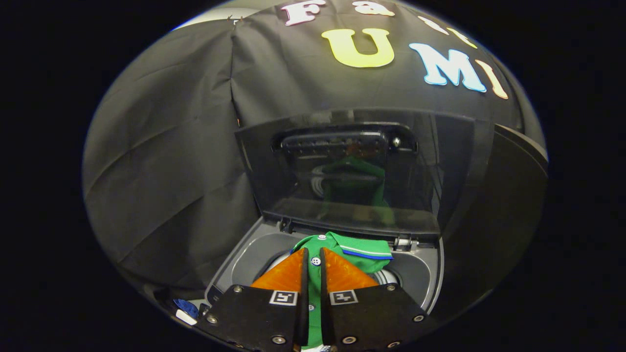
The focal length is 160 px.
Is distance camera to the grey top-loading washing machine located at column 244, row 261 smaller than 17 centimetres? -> No
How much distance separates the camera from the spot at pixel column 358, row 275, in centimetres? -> The z-distance from the camera to the spot at pixel column 358, row 275 is 9.4 centimetres.
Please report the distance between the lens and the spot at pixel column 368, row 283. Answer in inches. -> The spot at pixel column 368, row 283 lies at roughly 3.3 inches from the camera.
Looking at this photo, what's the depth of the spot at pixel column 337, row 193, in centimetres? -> Looking through the camera, the spot at pixel column 337, row 193 is about 27.5 centimetres away.
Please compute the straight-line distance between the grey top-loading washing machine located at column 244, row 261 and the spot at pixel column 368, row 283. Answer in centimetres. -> The vector from the grey top-loading washing machine located at column 244, row 261 to the spot at pixel column 368, row 283 has a length of 30.1 centimetres.
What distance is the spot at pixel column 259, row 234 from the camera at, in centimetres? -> The spot at pixel column 259, row 234 sits 34.6 centimetres from the camera.
